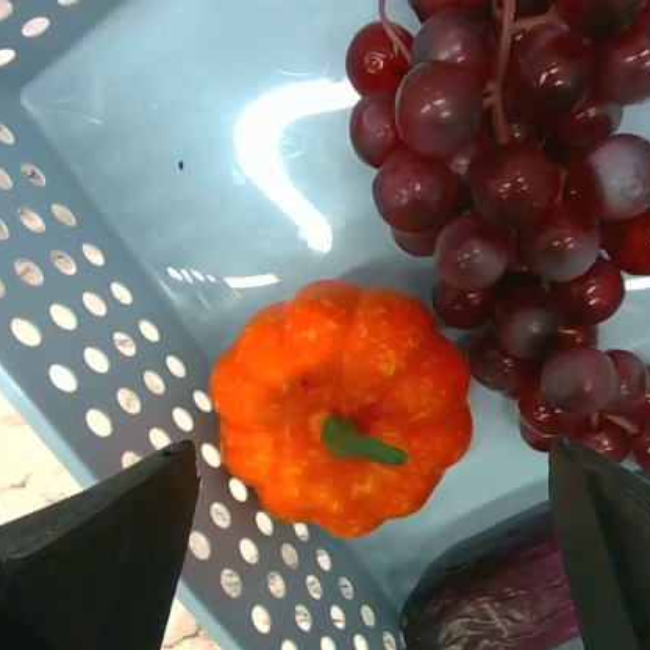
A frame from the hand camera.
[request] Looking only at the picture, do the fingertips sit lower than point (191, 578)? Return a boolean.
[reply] False
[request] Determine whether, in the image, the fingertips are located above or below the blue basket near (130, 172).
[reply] Below
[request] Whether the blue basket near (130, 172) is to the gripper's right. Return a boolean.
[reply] False
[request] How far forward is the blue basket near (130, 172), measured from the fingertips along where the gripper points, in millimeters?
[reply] About 109mm
